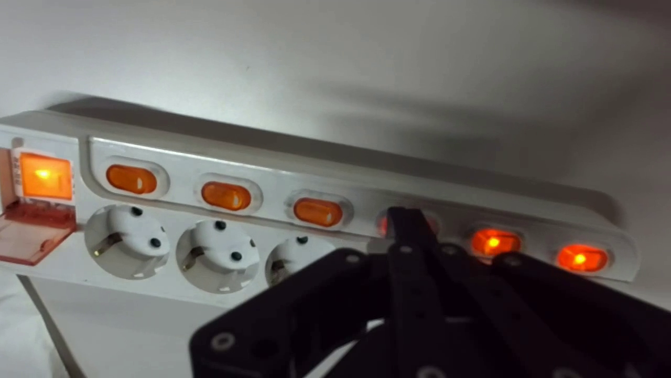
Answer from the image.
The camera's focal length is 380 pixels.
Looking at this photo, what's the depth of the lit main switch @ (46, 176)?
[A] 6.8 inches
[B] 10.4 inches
A
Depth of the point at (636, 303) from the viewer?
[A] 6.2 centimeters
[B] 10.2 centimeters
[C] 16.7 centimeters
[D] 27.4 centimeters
B
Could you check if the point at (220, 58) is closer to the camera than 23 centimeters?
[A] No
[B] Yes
B
